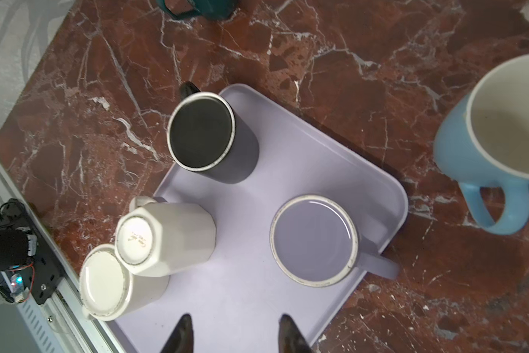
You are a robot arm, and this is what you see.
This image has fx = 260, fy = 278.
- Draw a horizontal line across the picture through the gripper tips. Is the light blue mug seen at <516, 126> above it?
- Yes.
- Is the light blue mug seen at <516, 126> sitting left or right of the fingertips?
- Right.
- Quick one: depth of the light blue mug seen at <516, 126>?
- 23.0 cm.
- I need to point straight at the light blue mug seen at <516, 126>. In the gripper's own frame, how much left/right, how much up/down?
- 25.4 cm right, then 2.4 cm up.
